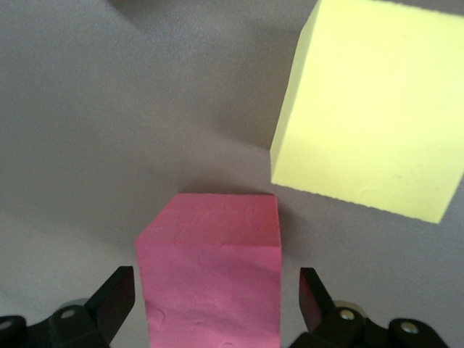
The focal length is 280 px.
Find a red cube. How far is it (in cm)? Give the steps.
Pixel: (210, 279)
Endpoints: (140, 270), (280, 270)
Size in the image = 280 - 140 = 140 px
Real size: about 5.8 cm
Distance from the camera = focal length * real size / size in the image = 280 * 5.8 / 140 = 11.6 cm
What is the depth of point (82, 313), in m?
0.105
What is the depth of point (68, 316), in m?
0.103
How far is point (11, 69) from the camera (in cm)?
16.1
